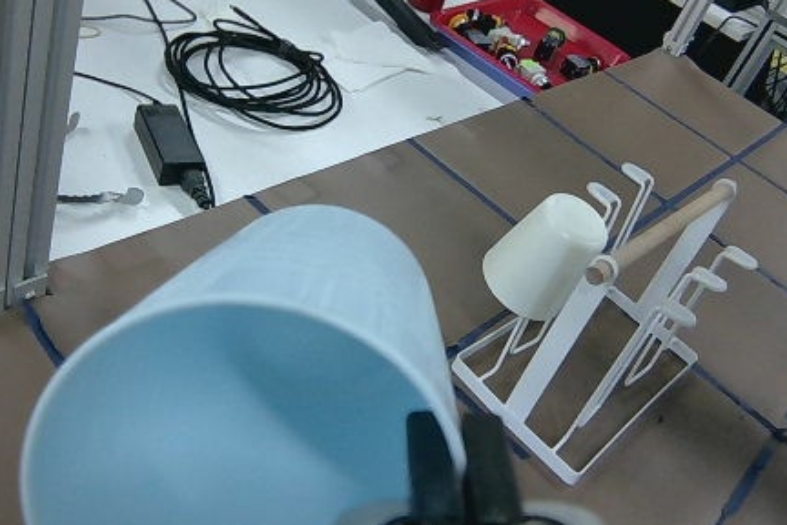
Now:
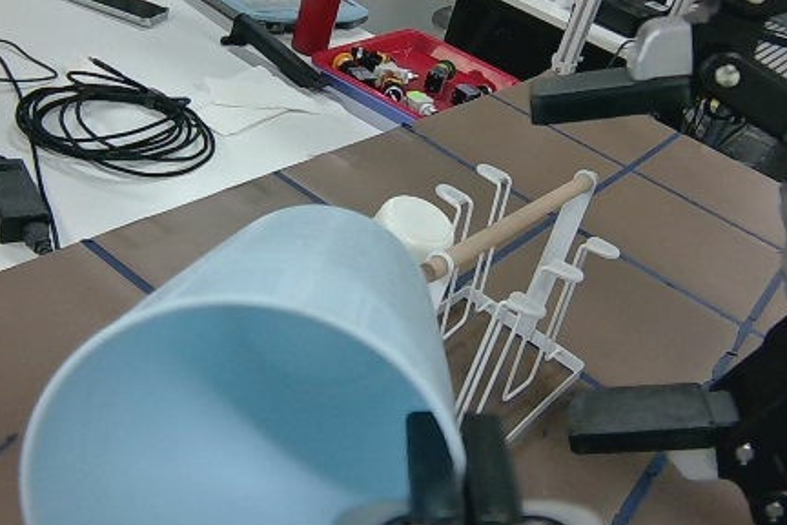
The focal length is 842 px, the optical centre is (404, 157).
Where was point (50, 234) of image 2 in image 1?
[204, 181]
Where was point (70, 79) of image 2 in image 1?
[213, 25]
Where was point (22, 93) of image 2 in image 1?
[168, 36]
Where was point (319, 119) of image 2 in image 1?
[436, 81]
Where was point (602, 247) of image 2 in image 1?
[740, 256]
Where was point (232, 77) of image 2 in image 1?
[354, 31]
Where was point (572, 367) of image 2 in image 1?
[687, 359]
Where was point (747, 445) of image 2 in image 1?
moved
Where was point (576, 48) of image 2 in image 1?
[691, 28]
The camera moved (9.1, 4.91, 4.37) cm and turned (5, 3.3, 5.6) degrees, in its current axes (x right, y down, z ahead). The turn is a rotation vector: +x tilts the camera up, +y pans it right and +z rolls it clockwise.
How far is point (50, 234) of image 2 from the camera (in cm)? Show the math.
Match in image 1: (204, 181)
Lens distortion: small
With the camera's turn undone = (204, 181) rotated by (-5, -3.3, -5.6) degrees = (157, 278)
Disparity in x = 157 − 50 = 107 px
Pixels from centre = 157 − 404 = -247 px
Depth = (focal length × move right − pixels from centre × move ahead) ÷ disparity = (842 × 9.1 − (-247) × 4.37) ÷ 107 = (7662.2 − (-1079.39)) ÷ 107 = 8741.59 ÷ 107 = 81.7 cm
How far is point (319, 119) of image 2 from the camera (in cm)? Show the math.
Match in image 1: (436, 81)
Lens distortion: small
With the camera's turn undone = (436, 81) rotated by (-5, -3.3, -5.6) degrees = (384, 154)
Disparity in x = 384 − 319 = 65 px
Pixels from centre = 384 − 404 = -20 px
Depth = (focal length × move right − pixels from centre × move ahead) ÷ disparity = (842 × 9.1 − (-20) × 4.37) ÷ 65 = (7662.2 − (-87.4)) ÷ 65 = 7749.6 ÷ 65 = 119.2 cm
